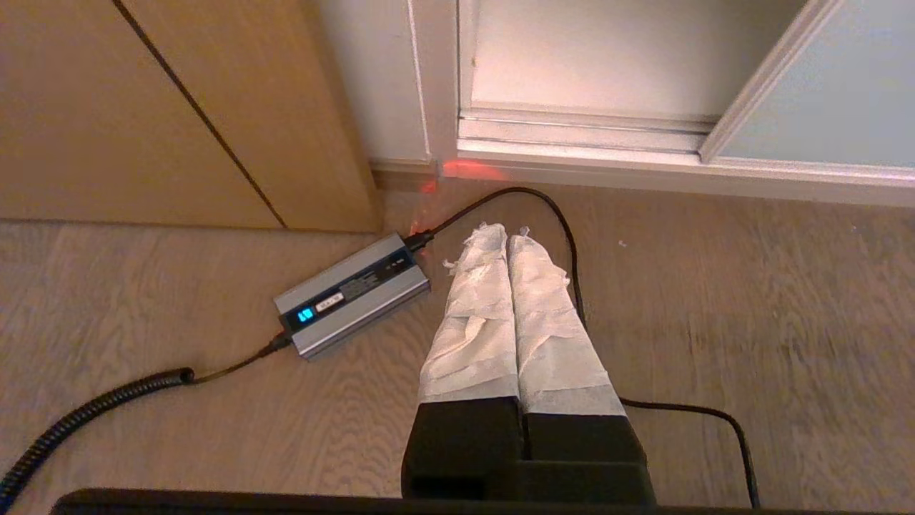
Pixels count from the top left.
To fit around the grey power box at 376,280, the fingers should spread 4.1 inches.
